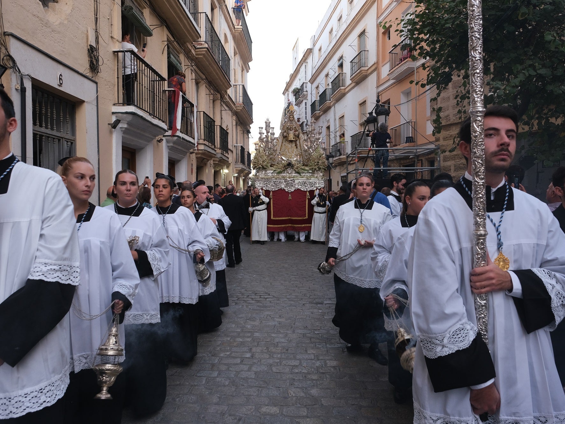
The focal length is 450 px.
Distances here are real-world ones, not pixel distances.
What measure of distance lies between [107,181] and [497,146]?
27.3 ft

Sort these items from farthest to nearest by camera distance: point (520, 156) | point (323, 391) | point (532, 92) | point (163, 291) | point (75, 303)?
point (520, 156), point (532, 92), point (163, 291), point (323, 391), point (75, 303)

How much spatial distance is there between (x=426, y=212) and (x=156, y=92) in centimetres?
1041

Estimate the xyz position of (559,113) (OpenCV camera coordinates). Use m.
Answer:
(3.62, -1.28, 5.87)

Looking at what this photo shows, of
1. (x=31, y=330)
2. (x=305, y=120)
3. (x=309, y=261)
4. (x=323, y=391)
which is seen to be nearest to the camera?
(x=31, y=330)

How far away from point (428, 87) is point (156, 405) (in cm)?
1540

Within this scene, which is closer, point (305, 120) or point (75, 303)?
point (75, 303)

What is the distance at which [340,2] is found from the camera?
90.1 feet

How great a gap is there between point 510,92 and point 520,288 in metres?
4.34

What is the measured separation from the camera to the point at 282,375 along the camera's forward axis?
4.10m

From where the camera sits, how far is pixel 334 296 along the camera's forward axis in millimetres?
7163

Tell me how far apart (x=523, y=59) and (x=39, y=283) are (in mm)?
5863

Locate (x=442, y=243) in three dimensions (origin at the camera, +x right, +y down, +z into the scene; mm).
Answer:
(662, 129, 1867)

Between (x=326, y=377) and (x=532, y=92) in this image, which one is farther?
(x=532, y=92)

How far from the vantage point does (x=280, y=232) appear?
1611 centimetres

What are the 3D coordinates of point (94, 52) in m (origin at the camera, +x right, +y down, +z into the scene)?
(-3.49, -2.95, 8.44)

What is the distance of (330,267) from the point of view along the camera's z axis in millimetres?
4655

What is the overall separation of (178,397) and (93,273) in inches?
60.2

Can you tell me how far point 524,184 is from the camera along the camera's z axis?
31.8ft

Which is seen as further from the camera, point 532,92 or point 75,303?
point 532,92

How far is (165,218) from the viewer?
465 cm

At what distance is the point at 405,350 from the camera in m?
2.34

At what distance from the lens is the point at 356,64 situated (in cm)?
2399
